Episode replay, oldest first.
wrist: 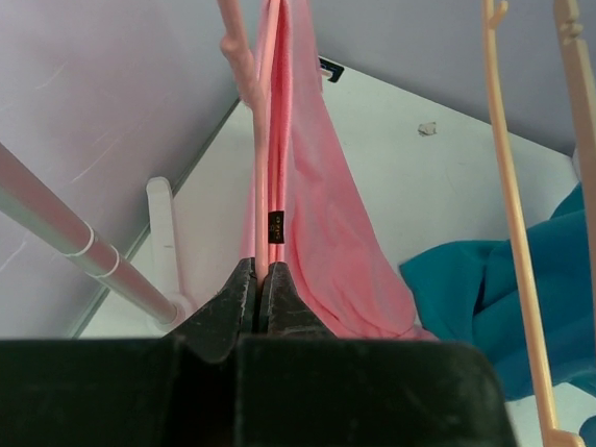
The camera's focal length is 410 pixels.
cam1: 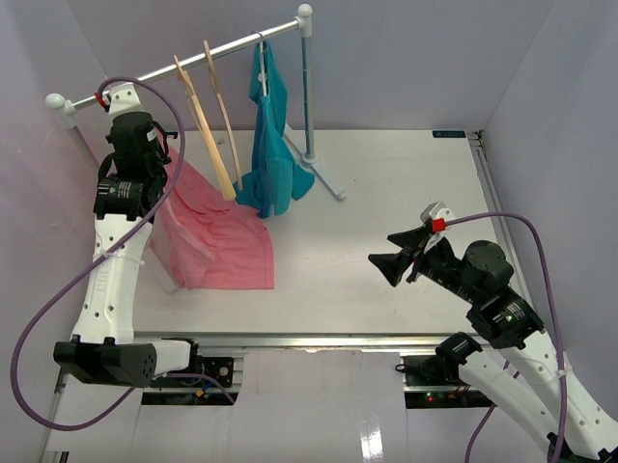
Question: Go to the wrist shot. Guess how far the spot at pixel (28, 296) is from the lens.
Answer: The distance between the lens and the spot at pixel (28, 296) is 421 millimeters.

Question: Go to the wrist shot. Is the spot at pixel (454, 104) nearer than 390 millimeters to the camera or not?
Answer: no

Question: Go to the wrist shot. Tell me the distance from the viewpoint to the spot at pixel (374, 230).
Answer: The distance between the lens and the spot at pixel (374, 230) is 546 millimeters.

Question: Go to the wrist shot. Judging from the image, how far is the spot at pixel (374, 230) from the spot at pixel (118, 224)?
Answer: The distance from the spot at pixel (374, 230) to the spot at pixel (118, 224) is 335 millimeters.

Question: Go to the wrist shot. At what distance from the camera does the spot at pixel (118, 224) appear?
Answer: The depth at the spot at pixel (118, 224) is 519 millimeters.

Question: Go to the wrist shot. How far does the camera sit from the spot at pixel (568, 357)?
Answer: In camera coordinates, the spot at pixel (568, 357) has a depth of 386 millimeters.

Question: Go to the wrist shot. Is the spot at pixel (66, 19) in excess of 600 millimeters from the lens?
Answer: no

